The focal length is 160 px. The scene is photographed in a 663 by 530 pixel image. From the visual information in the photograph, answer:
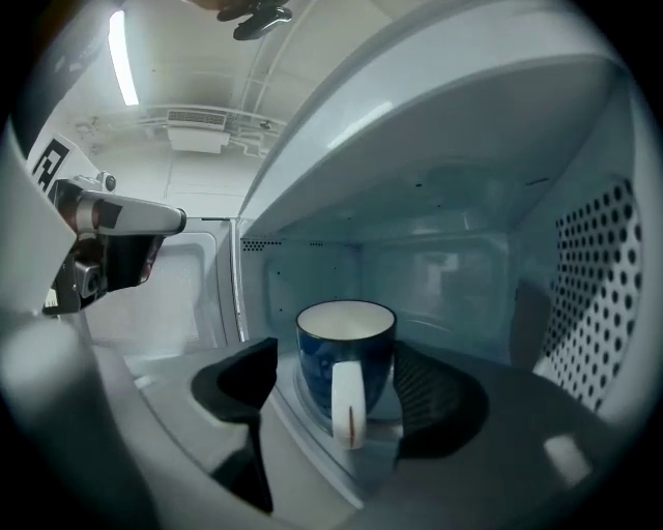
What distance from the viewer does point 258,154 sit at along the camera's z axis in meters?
2.389

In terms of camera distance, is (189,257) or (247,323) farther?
(247,323)

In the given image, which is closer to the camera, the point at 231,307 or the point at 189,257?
the point at 189,257

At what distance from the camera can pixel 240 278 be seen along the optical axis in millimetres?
227

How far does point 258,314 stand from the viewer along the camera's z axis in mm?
244

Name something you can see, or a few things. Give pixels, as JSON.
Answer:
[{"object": "microwave", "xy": [466, 156]}]

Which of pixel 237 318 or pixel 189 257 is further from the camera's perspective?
pixel 237 318

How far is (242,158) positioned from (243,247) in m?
3.610

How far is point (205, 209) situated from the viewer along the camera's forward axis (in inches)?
90.52

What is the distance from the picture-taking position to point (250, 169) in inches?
106.95

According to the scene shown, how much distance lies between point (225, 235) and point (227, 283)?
76 millimetres

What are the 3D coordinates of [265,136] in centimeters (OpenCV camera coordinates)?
(-120.9, -232.3, 225.4)

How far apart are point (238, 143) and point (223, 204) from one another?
1135 millimetres

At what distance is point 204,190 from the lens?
88.65 inches

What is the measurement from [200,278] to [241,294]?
0.071 metres

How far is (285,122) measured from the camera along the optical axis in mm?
1891

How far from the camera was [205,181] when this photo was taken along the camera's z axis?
7.350 feet

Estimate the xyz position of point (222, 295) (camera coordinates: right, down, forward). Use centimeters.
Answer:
(-17.8, 5.2, 22.0)
